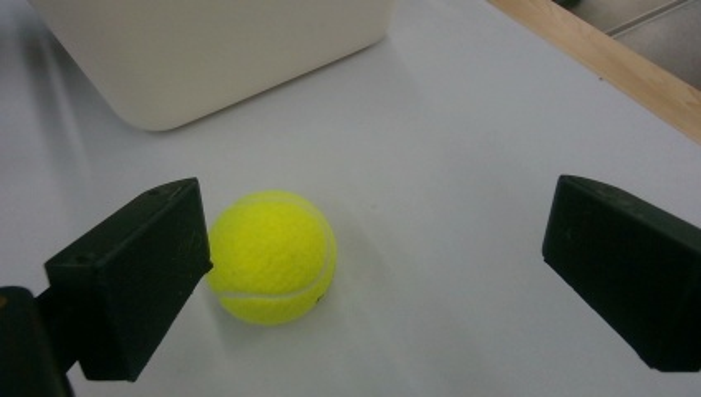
Pixel column 129, row 356 lies at a distance from the ball @ column 273, row 255 of about 92 mm.
Relative to the camera, the ball @ column 273, row 255 sits at a depth of 156 mm.
Pixel column 648, row 20 and pixel column 663, row 133 differ in depth, and the closer of them is pixel column 663, row 133.
The distance from the camera to pixel column 129, row 356 comes out to 65 mm.
